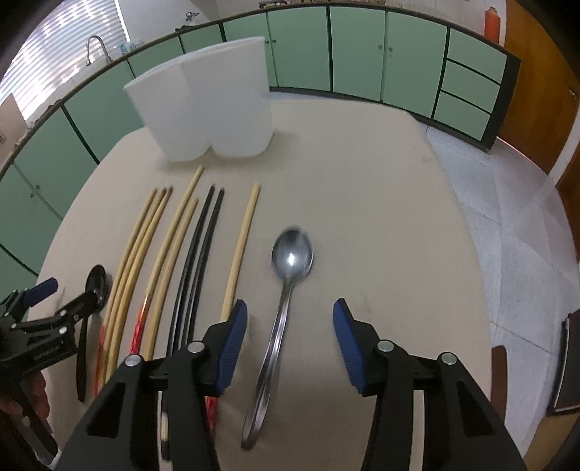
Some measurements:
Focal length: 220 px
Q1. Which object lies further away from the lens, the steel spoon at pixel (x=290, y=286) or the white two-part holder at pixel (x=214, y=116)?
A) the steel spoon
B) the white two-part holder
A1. B) the white two-part holder

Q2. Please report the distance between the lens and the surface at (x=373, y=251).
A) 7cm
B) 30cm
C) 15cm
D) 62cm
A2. C) 15cm

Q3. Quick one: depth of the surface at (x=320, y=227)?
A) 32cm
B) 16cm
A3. B) 16cm

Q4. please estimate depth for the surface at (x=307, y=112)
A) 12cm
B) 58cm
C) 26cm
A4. C) 26cm

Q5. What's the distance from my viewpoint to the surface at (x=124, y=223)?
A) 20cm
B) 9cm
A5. A) 20cm

